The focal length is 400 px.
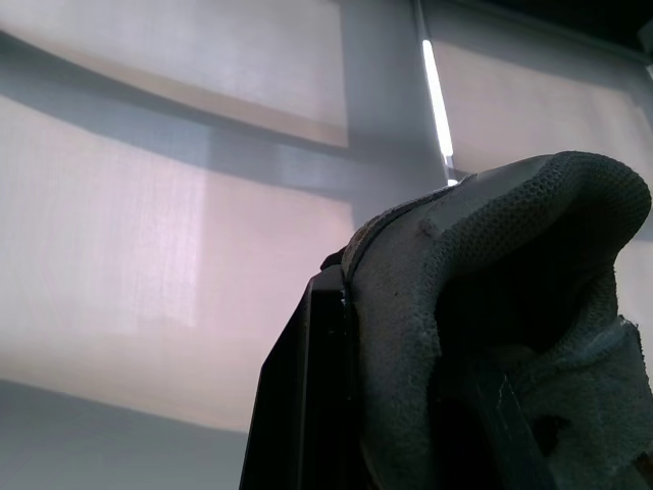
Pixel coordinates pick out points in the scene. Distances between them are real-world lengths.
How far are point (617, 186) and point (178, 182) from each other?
0.708m

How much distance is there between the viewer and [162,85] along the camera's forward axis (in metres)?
0.759

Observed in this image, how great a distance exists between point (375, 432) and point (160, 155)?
73.8cm

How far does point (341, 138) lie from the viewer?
0.832 meters

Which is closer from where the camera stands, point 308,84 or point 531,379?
point 531,379

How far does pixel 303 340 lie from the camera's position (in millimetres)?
70

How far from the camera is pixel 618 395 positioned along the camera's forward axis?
8.0cm

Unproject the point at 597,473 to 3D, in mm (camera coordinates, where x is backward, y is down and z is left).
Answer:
(-77, 45, -52)

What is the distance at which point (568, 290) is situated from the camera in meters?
0.089

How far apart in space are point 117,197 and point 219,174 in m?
0.173

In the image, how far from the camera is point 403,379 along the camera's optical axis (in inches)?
2.40

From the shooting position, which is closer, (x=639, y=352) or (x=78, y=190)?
(x=639, y=352)

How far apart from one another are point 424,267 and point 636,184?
47 millimetres

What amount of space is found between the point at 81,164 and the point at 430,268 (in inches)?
29.29

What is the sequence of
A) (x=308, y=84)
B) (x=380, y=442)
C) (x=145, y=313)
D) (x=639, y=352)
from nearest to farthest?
(x=380, y=442)
(x=639, y=352)
(x=145, y=313)
(x=308, y=84)

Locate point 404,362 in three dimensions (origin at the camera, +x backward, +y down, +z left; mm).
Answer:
(-62, 18, -12)

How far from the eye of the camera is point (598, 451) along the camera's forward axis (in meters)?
0.077

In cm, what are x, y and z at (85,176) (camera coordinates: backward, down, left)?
(-65.4, -11.1, 40.2)

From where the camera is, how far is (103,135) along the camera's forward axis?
0.690 meters

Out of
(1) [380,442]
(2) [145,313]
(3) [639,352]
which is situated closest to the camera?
(1) [380,442]

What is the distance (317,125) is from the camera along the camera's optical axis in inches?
32.53

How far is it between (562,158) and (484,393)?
4.4cm

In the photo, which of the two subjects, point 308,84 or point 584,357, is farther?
point 308,84
